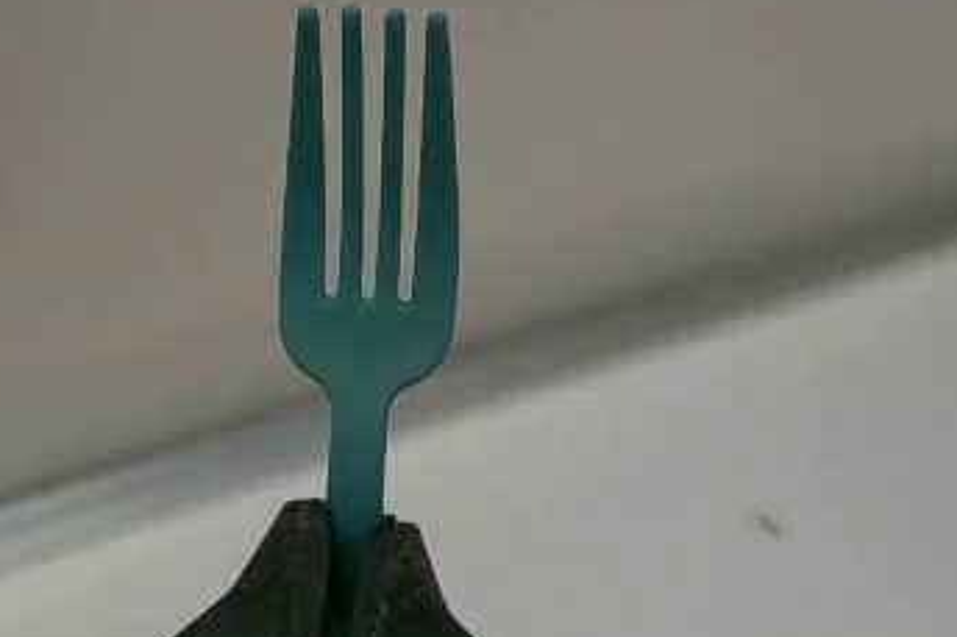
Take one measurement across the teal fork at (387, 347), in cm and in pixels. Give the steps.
True span ≈ 2.1 cm
Endpoints: (287, 347), (446, 347)
Apparent span = 446 − 287 = 159 px
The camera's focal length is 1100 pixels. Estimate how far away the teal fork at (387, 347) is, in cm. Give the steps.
Depth = focal length × true span ÷ apparent span = 1100 × 2.1 ÷ 159 = 14.5 cm
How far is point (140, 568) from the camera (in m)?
0.610
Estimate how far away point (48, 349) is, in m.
0.581
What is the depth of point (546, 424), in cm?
68.7
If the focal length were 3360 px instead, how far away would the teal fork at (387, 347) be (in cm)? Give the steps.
Depth = focal length × true span ÷ apparent span = 3360 × 2.1 ÷ 159 = 44.4 cm
